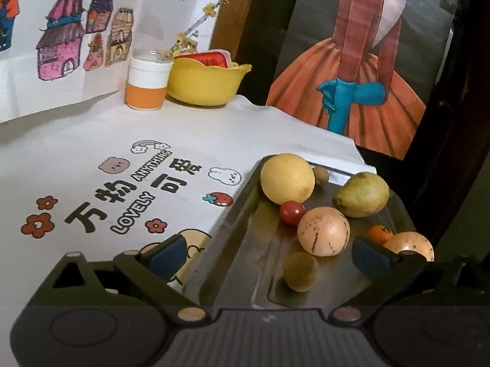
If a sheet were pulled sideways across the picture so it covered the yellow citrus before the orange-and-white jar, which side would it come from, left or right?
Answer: right
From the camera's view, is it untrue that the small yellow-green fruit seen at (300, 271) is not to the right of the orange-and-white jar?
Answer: yes
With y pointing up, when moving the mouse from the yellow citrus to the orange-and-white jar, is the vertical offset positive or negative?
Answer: positive
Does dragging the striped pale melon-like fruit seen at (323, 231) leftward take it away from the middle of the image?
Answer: no
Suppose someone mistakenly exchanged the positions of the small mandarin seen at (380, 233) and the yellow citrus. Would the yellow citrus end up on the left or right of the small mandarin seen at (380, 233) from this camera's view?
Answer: right
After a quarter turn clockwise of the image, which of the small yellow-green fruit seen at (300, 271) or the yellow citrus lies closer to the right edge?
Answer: the yellow citrus
